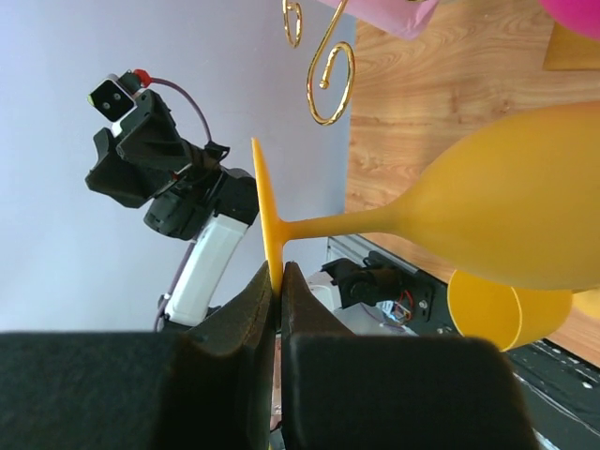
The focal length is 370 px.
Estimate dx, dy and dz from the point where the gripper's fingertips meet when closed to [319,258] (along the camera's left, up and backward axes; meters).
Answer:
(-0.067, -0.079, -0.857)

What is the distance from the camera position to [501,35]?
0.473 metres

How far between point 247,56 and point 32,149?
46.9 cm

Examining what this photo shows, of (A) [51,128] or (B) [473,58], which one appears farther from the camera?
(A) [51,128]

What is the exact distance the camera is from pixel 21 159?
2.275ft

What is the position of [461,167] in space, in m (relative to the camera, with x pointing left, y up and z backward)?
(-0.061, 0.021, -0.135)

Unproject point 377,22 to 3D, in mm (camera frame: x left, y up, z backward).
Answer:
(-85, 211, -382)

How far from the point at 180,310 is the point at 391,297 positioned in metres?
0.378

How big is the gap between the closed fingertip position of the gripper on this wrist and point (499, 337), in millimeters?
294

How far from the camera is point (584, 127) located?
12.2cm

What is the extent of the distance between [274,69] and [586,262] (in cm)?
80.2

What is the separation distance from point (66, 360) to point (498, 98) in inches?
22.25

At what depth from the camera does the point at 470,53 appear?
1.708 ft

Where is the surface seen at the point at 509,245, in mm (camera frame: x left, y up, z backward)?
(-74, -8, -125)

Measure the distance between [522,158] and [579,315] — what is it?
391mm

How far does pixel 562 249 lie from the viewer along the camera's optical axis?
120mm

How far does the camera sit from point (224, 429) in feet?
0.174

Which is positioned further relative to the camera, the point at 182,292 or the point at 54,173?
the point at 54,173

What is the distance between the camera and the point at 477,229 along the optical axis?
0.129m

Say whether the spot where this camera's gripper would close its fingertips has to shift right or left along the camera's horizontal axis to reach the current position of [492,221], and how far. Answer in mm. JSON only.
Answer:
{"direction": "right", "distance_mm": 74}

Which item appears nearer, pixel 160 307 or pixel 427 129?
pixel 160 307

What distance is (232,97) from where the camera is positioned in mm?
807

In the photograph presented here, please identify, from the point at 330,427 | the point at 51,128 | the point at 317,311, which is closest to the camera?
the point at 330,427

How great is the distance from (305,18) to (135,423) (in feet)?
3.023

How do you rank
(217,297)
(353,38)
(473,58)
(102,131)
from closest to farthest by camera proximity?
(102,131) < (473,58) < (353,38) < (217,297)

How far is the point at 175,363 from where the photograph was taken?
0.108 feet

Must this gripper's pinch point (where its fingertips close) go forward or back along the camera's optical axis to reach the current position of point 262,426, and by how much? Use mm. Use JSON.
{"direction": "back", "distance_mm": 73}
